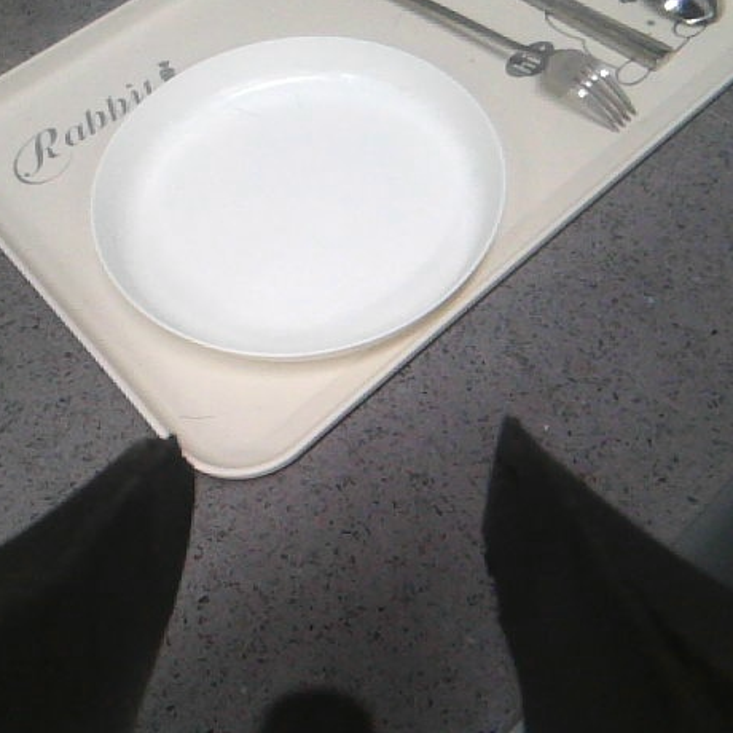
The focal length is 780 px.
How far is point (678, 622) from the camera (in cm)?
7.2
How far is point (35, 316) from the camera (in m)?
0.345
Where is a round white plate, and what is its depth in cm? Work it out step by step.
Location: (297, 198)
Edge pixels: (93, 198), (504, 198)
Size in pixels = 504 - 93 = 411 px
True size: about 18.2 cm
Distance = focal length * true size / size in pixels = 780 * 18.2 / 411 = 34.5 cm
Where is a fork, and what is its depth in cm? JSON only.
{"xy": [577, 75], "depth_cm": 39.1}
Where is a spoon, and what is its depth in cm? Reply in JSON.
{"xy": [700, 3], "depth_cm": 40.8}
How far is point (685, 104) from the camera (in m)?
0.377
